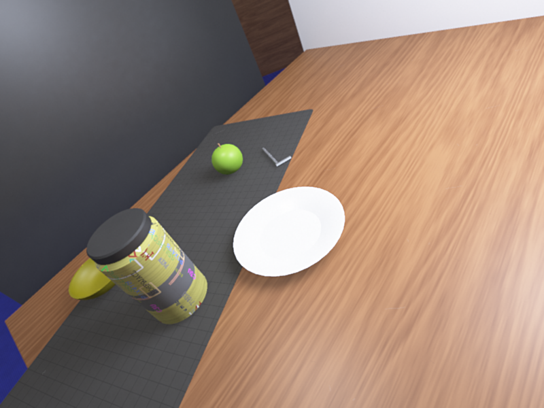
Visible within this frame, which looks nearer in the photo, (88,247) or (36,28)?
(88,247)

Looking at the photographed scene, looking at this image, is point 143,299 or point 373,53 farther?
point 373,53

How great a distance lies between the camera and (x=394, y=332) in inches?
13.01

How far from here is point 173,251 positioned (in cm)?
40.4

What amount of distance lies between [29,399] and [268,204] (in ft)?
1.395

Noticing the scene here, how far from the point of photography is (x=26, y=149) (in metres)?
0.780

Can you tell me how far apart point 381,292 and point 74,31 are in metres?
0.917

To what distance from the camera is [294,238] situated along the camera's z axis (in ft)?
1.539

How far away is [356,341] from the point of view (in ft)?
1.110

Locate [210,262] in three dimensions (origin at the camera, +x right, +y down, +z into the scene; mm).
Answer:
(-95, 90, 504)

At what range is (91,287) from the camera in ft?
1.842

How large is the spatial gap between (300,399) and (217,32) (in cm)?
112.1

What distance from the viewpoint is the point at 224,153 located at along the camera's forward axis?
63.1cm

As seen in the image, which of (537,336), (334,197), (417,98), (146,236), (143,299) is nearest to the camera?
(537,336)

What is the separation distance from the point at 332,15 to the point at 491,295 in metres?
0.874

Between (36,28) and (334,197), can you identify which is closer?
(334,197)

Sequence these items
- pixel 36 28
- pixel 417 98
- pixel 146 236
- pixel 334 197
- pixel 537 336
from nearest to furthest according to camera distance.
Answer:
pixel 537 336 → pixel 146 236 → pixel 334 197 → pixel 417 98 → pixel 36 28

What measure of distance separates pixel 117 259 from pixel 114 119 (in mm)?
690

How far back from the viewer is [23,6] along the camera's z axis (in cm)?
72.8

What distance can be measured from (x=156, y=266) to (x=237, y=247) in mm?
131

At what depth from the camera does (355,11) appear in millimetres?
884

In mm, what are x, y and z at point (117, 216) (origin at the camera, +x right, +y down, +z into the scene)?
(-191, 15, 403)

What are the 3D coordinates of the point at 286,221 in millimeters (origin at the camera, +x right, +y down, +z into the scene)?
(22, 27, 501)
